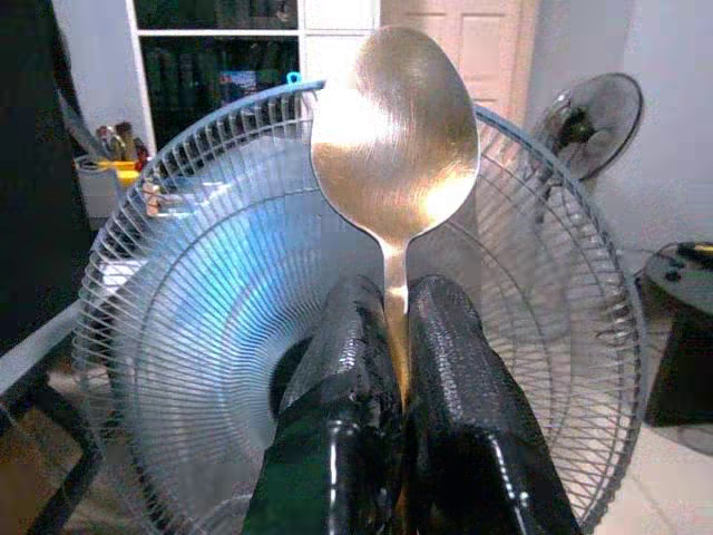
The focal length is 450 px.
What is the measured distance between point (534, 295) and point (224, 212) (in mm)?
183

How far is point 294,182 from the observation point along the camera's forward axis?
26.6 cm

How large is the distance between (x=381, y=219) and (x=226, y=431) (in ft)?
0.777

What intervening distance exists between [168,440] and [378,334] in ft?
0.879

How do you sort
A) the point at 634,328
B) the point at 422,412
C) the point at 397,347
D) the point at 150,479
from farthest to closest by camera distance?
the point at 150,479
the point at 634,328
the point at 397,347
the point at 422,412

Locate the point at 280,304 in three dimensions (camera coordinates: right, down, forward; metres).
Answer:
(-0.049, 0.027, 0.291)

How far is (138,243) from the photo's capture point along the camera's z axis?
0.913 feet

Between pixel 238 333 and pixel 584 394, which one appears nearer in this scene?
pixel 584 394

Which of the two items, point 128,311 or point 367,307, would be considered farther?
point 128,311

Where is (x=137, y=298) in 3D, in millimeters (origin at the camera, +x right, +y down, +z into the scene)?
(-138, 23, 284)

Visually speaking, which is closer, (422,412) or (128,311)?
(422,412)

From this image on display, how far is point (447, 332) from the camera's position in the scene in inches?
2.87

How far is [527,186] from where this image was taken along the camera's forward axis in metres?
0.227

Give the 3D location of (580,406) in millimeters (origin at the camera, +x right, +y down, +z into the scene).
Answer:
(114, 73, 229)

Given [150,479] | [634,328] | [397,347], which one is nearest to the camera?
[397,347]

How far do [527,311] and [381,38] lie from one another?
0.557 feet

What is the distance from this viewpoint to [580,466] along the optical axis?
0.228 metres

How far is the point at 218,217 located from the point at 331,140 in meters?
0.172

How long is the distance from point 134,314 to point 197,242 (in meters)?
0.064

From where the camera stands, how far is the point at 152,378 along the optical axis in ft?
0.948

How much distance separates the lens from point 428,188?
0.380 feet

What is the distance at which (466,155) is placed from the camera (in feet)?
0.386

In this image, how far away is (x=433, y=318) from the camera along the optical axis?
0.257 feet
